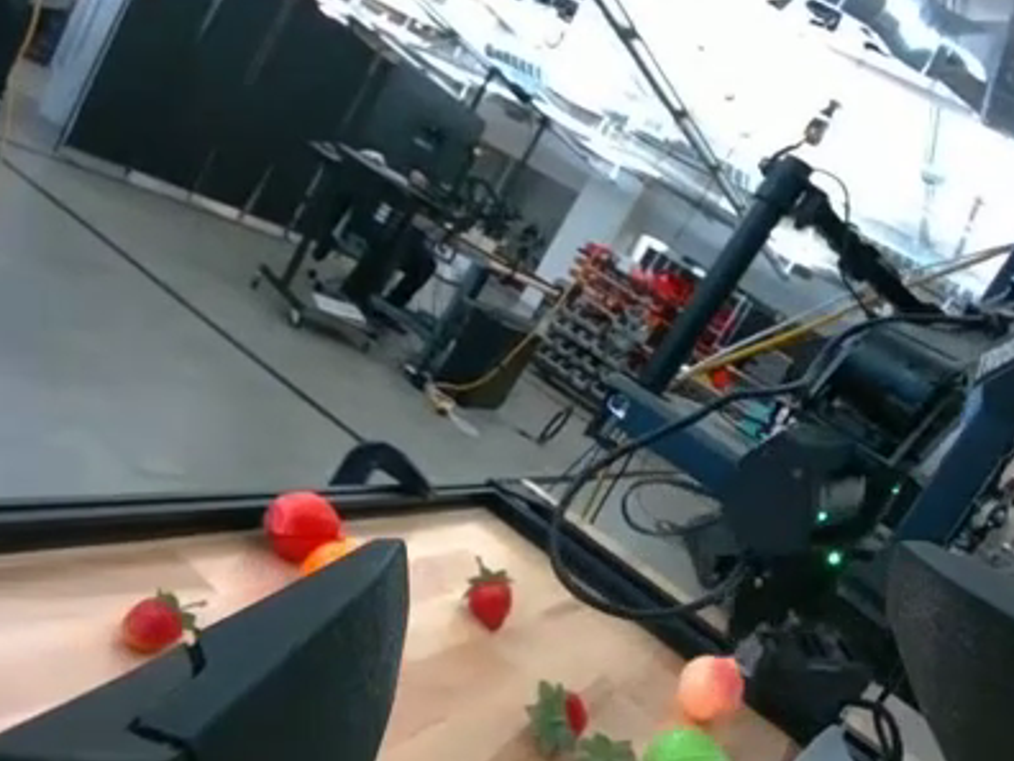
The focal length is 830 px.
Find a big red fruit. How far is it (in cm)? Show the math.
Position in the image: (300, 516)
Endpoints: (269, 542), (330, 504)
Apparent size = √((330 − 269)² + (542 − 504)²) = 72 px
True size ≈ 4.5 cm
Distance from the camera = focal length × true size / apparent size = 830 × 4.5 / 72 = 51.9 cm
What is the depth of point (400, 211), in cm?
444.1
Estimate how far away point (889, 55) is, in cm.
400.0
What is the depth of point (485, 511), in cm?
83.7
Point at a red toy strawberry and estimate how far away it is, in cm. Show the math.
Position in the image: (556, 713)
Endpoints: (558, 685), (558, 754)
Apparent size = 754 − 685 = 69 px
True size ≈ 4.0 cm
Distance from the camera = focal length × true size / apparent size = 830 × 4.0 / 69 = 48.1 cm
